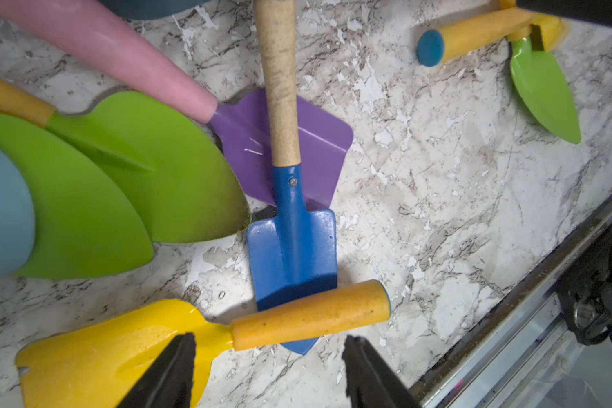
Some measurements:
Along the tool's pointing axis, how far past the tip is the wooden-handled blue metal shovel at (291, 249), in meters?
0.081
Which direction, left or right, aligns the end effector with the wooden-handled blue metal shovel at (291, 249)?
right
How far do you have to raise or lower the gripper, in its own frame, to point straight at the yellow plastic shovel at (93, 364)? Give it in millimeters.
52 down
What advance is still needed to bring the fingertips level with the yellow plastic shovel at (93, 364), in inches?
1.1
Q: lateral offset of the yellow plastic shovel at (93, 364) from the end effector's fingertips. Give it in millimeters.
92 to the left
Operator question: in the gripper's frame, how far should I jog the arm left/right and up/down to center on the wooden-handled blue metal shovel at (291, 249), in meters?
0.015 to the right, 0.022 down
